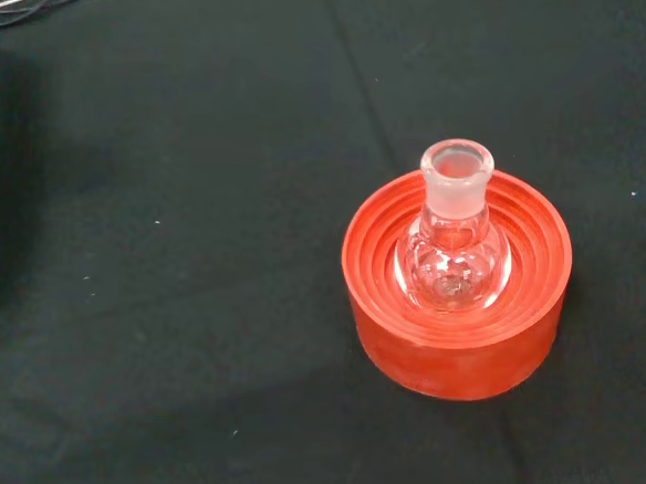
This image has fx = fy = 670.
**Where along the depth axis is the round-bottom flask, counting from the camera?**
The round-bottom flask is at a depth of 27.4 cm.

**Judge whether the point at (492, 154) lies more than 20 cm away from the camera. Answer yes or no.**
Yes.

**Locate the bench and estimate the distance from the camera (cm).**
(198, 305), 34.7 cm

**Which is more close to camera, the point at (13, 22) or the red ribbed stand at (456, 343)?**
Between the point at (13, 22) and the red ribbed stand at (456, 343), the one closer to the camera is the red ribbed stand at (456, 343).

